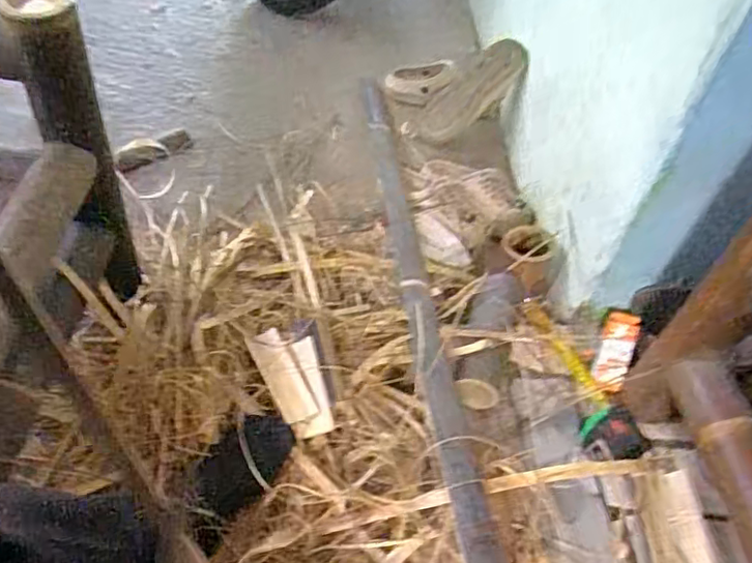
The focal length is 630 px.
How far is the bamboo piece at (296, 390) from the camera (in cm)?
87.8
